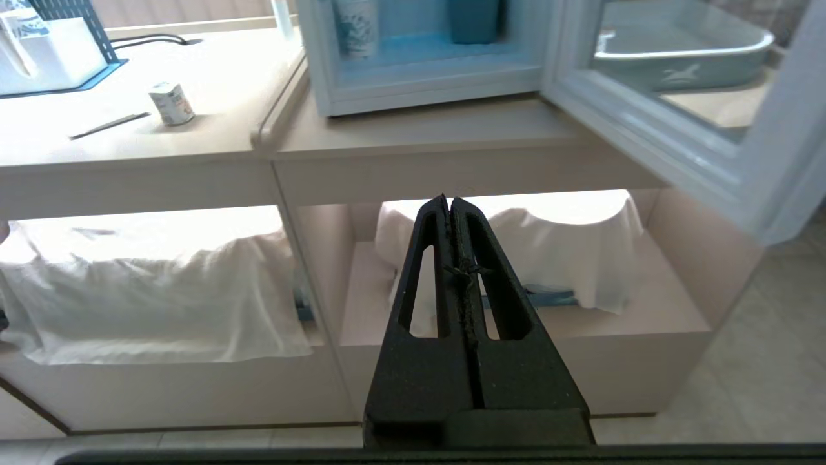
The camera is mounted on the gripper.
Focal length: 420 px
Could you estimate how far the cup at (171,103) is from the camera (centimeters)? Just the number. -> 65.6
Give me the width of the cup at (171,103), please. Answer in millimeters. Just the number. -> 48
